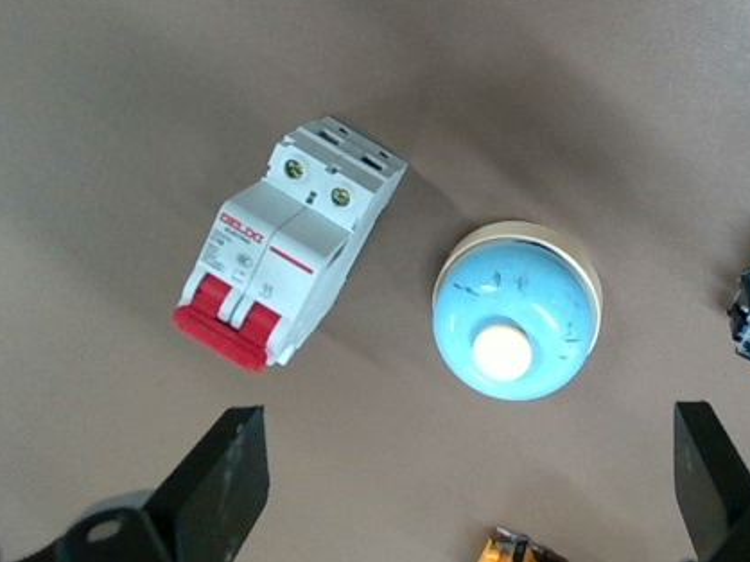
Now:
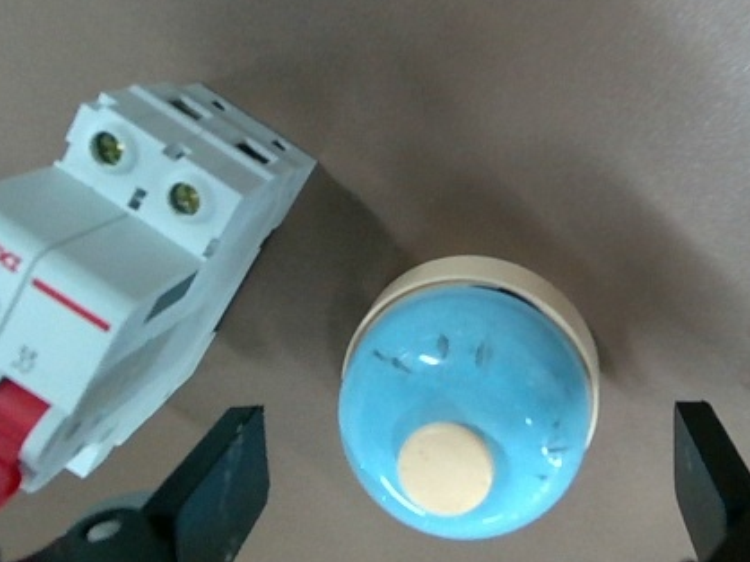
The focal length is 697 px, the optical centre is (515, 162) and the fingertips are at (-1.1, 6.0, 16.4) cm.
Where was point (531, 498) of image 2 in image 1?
[557, 372]
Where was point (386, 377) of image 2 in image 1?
[463, 299]
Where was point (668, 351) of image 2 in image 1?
[647, 279]
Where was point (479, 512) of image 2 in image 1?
[524, 379]
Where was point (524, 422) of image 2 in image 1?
[550, 324]
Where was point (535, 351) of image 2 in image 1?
[557, 281]
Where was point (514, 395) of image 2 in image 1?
[543, 308]
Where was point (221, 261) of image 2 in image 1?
[359, 231]
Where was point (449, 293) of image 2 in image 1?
[500, 246]
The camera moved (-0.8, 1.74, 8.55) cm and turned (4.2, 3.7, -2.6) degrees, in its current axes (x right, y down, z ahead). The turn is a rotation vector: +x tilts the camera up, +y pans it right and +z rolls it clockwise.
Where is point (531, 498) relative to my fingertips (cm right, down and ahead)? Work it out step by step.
Match in image 1: (557, 372)
Lens distortion: small
With the camera's turn undone = (557, 372) rotated by (-4.2, -3.7, 2.6) degrees = (501, 429)
Shift in y = 429 - 498 = -69 px
Pixels from centre = 429 - 162 = 267 px
Depth = (focal length · move down - pixels from centre · move ahead) / shift = (697 · 1.74 - 267 · 8.55) / (-69) = (1212.78 - 2282.85) / (-69) = -1070.07 / (-69) = 15.5 cm
Right of the camera = (x - centre x) · depth / focal length = (531 - 515) · 15.5 / 697 = 0.4 cm
Down from the camera = (y - centre y) · depth / focal length = (498 - 162) · 15.5 / 697 = 7.5 cm
From the fingertips = (right, down, depth) - fingertips = (0.4, 7.5, 15.5) - (-1.1, 6.0, 16.4) = (1.5, 1.5, -0.9) cm
Is that point where the fingertips would close? maybe
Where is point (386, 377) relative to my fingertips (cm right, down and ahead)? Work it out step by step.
Match in image 1: (463, 299)
Lens distortion: small
With the camera's turn undone = (463, 299) rotated by (-4.2, -3.7, 2.6) degrees = (409, 351)
Shift in y = 351 - 377 = -26 px
Pixels from centre = 351 - 162 = 189 px
Depth = (focal length · move down - pixels from centre · move ahead) / shift = (697 · 1.74 - 189 · 8.55) / (-26) = (1212.78 - 1615.95) / (-26) = -403.17 / (-26) = 15.5 cm
Right of the camera = (x - centre x) · depth / focal length = (386 - 515) · 15.5 / 697 = -2.9 cm
Down from the camera = (y - centre y) · depth / focal length = (377 - 162) · 15.5 / 697 = 4.8 cm
From the fingertips = (right, down, depth) - fingertips = (-2.9, 4.8, 15.5) - (-1.1, 6.0, 16.4) = (-1.8, -1.2, -0.9) cm
Is that point where the fingertips would close? maybe
